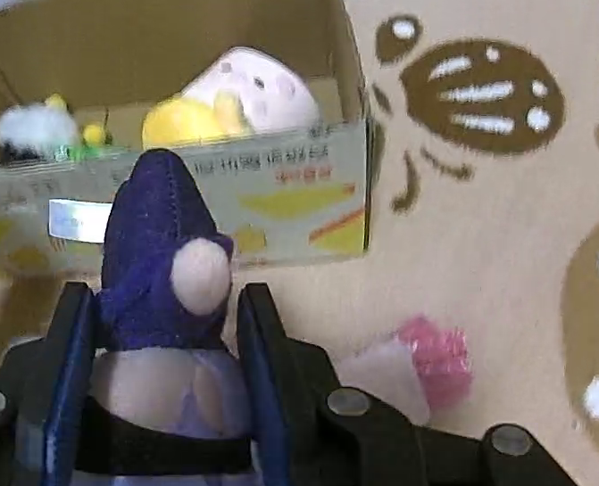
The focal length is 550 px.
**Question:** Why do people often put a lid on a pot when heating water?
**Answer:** A lid keeps heat in, so the water boils sooner.

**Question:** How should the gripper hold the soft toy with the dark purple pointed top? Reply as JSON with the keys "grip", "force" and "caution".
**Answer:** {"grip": "close the jaws on both sides of its body", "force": "gentle", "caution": "avoid squeezing hard or pulling on the tag"}

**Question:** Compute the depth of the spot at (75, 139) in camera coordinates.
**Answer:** 33.2 cm

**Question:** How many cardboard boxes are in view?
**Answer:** Just one

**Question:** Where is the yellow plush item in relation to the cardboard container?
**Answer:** The yellow plush item is inside the cardboard container.

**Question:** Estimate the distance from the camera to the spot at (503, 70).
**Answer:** 36.5 cm

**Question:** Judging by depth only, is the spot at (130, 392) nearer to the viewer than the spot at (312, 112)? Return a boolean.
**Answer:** true

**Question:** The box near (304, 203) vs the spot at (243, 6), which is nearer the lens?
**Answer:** the box near (304, 203)

